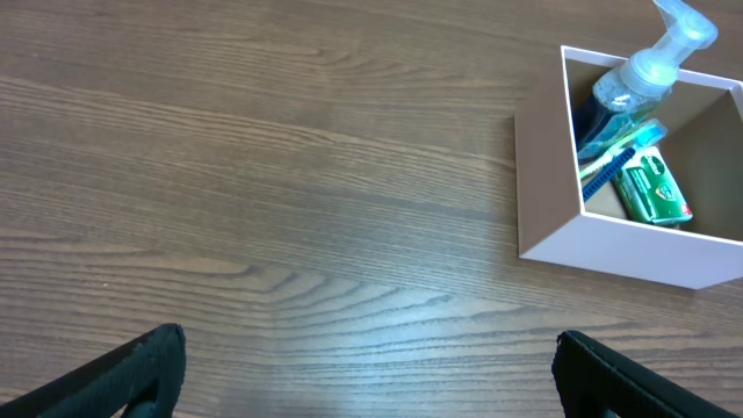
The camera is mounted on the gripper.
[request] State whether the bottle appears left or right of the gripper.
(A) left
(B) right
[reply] B
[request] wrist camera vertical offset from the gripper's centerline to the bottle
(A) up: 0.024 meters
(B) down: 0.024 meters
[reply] A
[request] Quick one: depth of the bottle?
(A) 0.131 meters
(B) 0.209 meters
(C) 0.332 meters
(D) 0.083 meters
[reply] C
